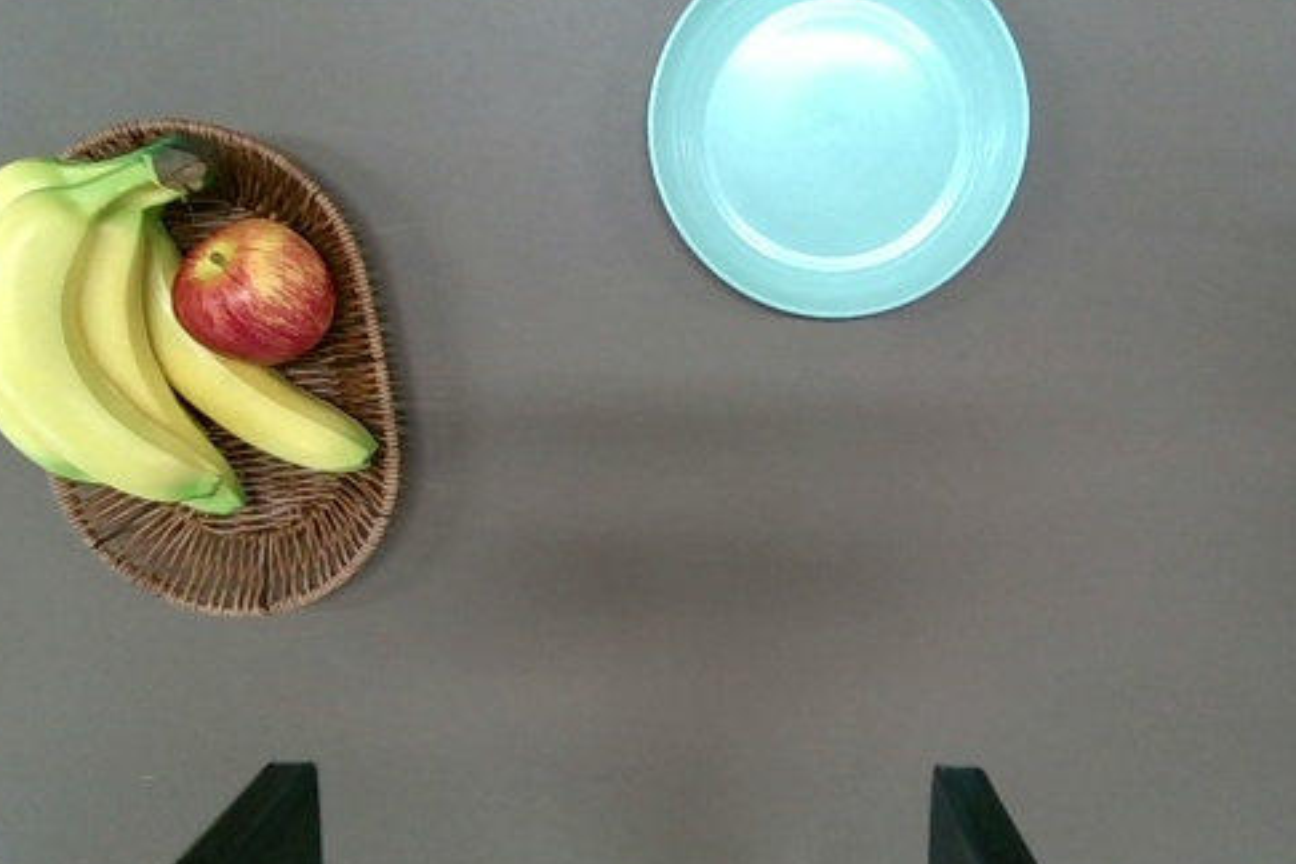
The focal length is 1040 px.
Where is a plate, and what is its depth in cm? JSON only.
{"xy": [841, 92], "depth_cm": 54.8}
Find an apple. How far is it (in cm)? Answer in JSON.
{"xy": [254, 292], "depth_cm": 51.0}
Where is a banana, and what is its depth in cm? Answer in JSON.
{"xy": [244, 398], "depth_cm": 54.4}
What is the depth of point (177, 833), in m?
0.67
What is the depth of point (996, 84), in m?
0.54
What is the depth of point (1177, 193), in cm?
56.2
